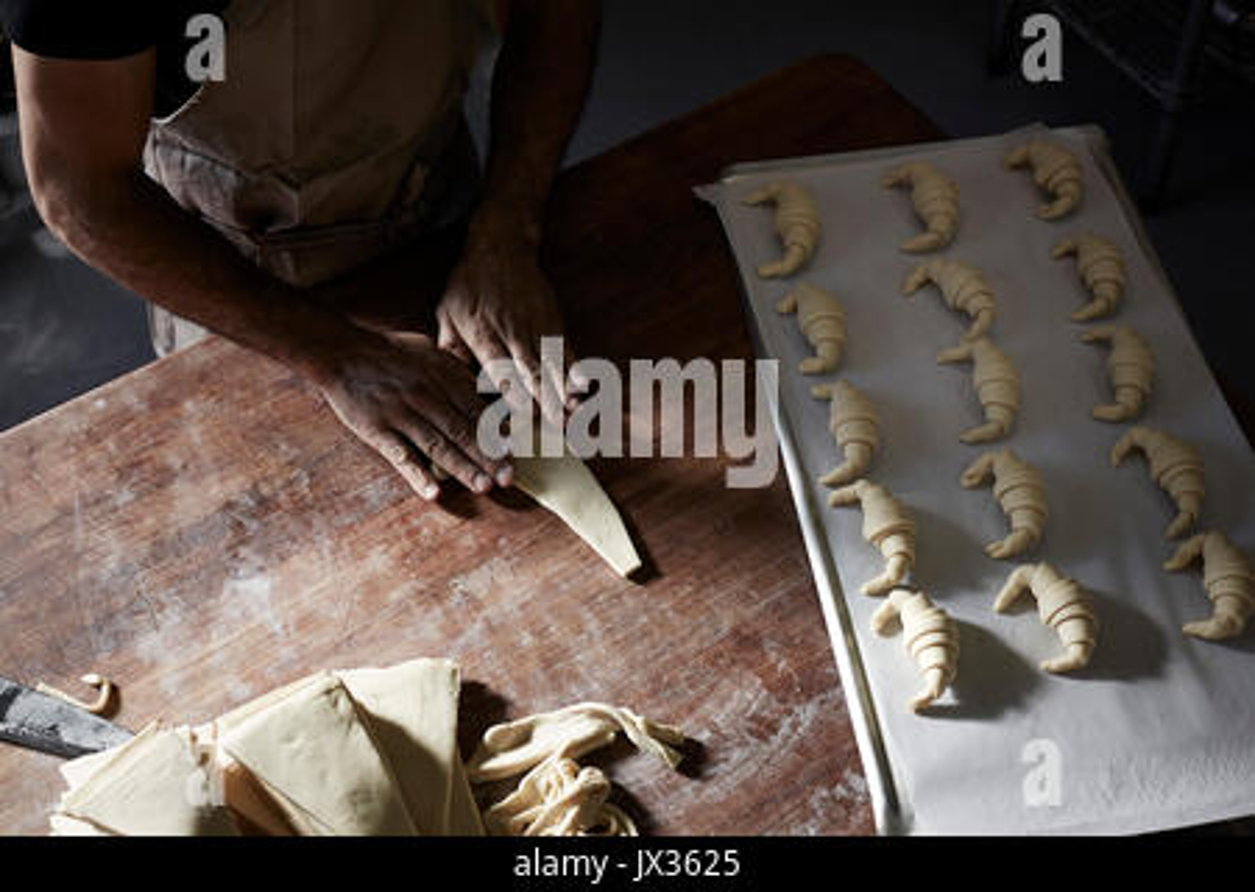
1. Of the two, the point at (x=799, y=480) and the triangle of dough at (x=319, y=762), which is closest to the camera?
triangle of dough at (x=319, y=762)
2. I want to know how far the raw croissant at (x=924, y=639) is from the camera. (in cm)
177
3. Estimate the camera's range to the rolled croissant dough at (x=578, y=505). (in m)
1.87
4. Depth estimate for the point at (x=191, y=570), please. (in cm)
184
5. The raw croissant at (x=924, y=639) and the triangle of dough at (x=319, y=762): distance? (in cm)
57
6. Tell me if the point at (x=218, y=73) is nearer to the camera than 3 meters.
yes
